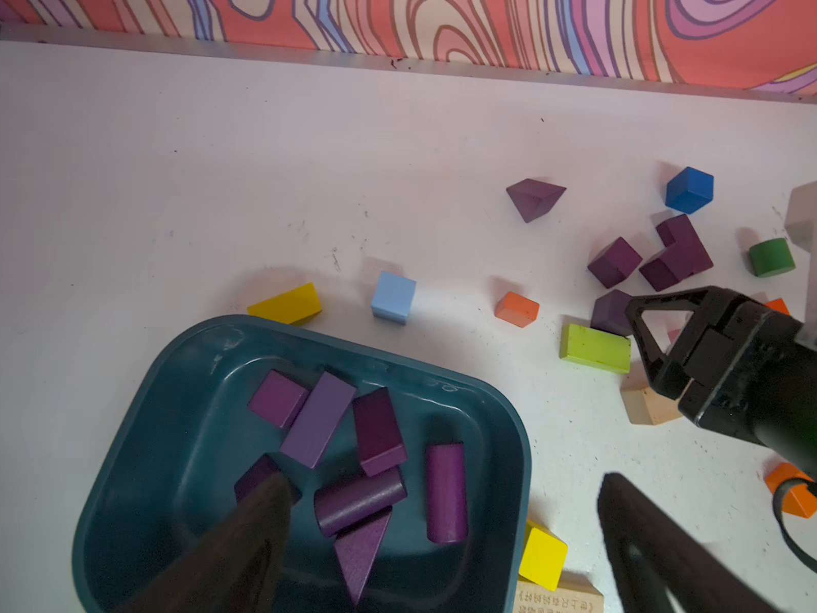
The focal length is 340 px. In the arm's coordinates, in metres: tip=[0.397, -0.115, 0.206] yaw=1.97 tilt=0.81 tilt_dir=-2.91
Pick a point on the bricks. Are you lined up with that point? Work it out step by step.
Bricks: pixel (379, 430)
Where the gripper would land, going straight down: (407, 454)
Error right in the picture ≈ -0.020 m
Error up in the picture ≈ 0.014 m
Picture right, in the arm's axes = (cos(yaw), sin(yaw)) = (cos(1.97), sin(1.97)) = (-0.389, 0.921)
Picture up, in the arm's axes = (-sin(yaw), cos(yaw)) = (-0.921, -0.389)
Move = error right × picture right + error up × picture up = -0.020 × (-0.389, 0.921) + 0.014 × (-0.921, -0.389) = (-0.005, -0.024) m
Target = tip + move = (0.397, -0.115) + (-0.005, -0.024) = (0.392, -0.139) m
Distance to move = √((-0.005)² + (-0.024)²) = 0.025 m
Lined up (within 0.02 m)? 0.025 ≥ 0.02, so no
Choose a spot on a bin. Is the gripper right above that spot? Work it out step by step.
Bin: pixel (190, 450)
Where the gripper would land, going straight down: (407, 454)
Error right in the picture ≈ -0.153 m
Error up in the picture ≈ 0.003 m
Picture right, in the arm's axes = (cos(yaw), sin(yaw)) = (cos(1.97), sin(1.97)) = (-0.389, 0.921)
Picture up, in the arm's axes = (-sin(yaw), cos(yaw)) = (-0.921, -0.389)
Move = error right × picture right + error up × picture up = -0.153 × (-0.389, 0.921) + 0.003 × (-0.921, -0.389) = (0.057, -0.142) m
Target = tip + move = (0.397, -0.115) + (0.057, -0.142) = (0.454, -0.257) m
Distance to move = √(0.057² + (-0.142)²) = 0.153 m
Lined up (within 0.02 m)? 0.153 ≥ 0.02, so no
